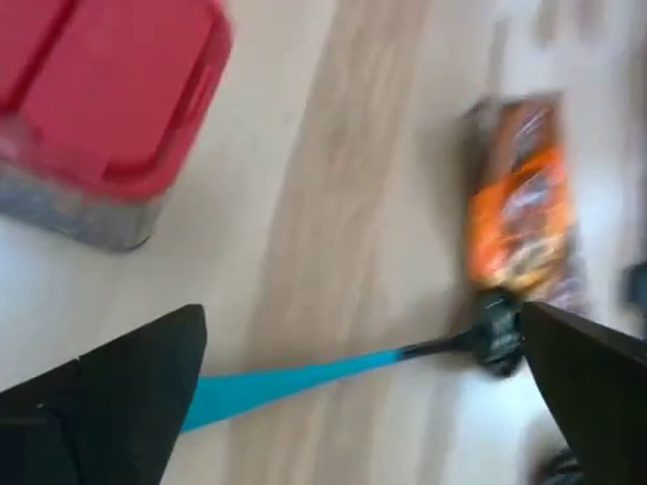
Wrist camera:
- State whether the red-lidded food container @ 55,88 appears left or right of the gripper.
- left
